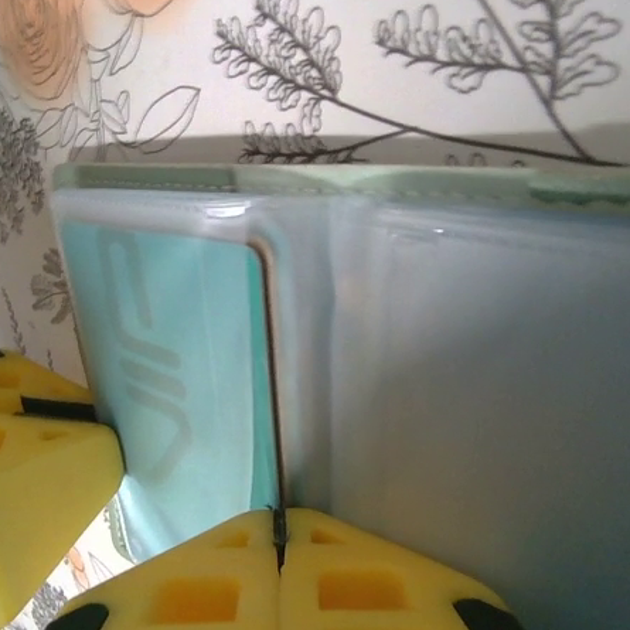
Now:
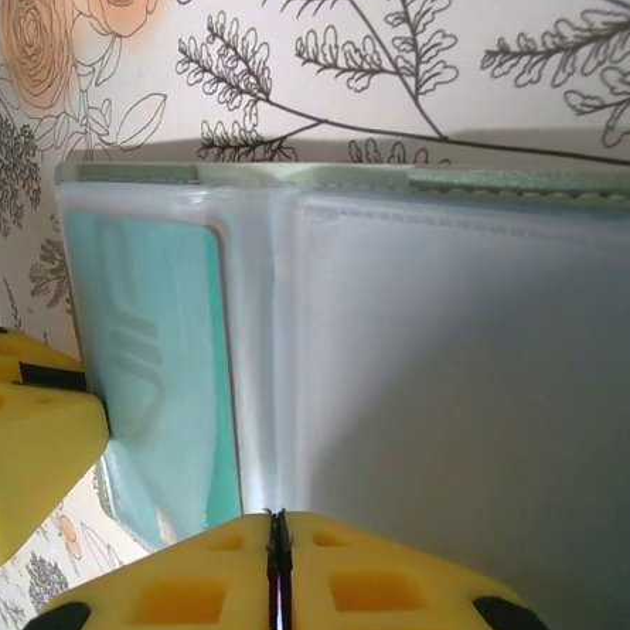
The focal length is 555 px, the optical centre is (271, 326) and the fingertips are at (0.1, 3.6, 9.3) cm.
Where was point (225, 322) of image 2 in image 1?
[270, 354]
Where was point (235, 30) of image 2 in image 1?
[294, 9]
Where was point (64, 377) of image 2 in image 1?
[71, 408]
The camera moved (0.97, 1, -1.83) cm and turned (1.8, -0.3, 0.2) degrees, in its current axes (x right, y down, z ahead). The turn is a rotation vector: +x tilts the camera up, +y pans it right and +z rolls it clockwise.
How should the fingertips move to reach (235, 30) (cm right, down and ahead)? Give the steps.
Match in image 1: (294, 9)
Lens distortion: small
With the camera's turn undone = (294, 9) rotated by (-1.8, 0.3, -0.2) degrees = (295, 32)
Parallax in x = 295 − 235 = 60 px
Pixels from centre = 295 − 271 = 24 px
Depth = (focal length × move right − pixels from centre × move ahead) ÷ parallax = (555 × 0.97 − 24 × (-1.83)) ÷ 60 = (538.35 − (-43.92)) ÷ 60 = 582.27 ÷ 60 = 9.7 cm
Right of the camera = (x − centre x) × depth ÷ focal length = (235 − 271) × 9.7 ÷ 555 = -0.6 cm
Down from the camera = (y − centre y) × depth ÷ focal length = (30 − 326) × 9.7 ÷ 555 = -5.2 cm
From the fingertips = (right, down, depth) − fingertips = (-0.6, -5.2, 9.7) − (0.1, 3.6, 9.3) = (-0.7, -8.8, 0.4) cm
Would the fingertips close on that exact spot? no
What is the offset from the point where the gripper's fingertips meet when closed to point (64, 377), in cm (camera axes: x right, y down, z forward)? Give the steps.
Match in image 1: (71, 408)
Lens distortion: small
With the camera's turn undone = (71, 408) rotated by (-1.8, 0.3, -0.2) degrees = (74, 426)
Parallax in y = 426 − 377 = 49 px
Pixels from centre = 426 − 326 = 100 px
Depth = (focal length × move down − pixels from centre × move ahead) ÷ parallax = (555 × 1 − 100 × (-1.83)) ÷ 49 = (555 − (-183)) ÷ 49 = 738 ÷ 49 = 15.1 cm
Right of the camera = (x − centre x) × depth ÷ focal length = (64 − 271) × 15.1 ÷ 555 = -5.6 cm
Down from the camera = (y − centre y) × depth ÷ focal length = (377 − 326) × 15.1 ÷ 555 = 1.4 cm
From the fingertips = (right, down, depth) − fingertips = (-5.6, 1.4, 15.1) − (0.1, 3.6, 9.3) = (-5.7, -2.2, 5.8) cm
Would the fingertips close on that exact spot? no
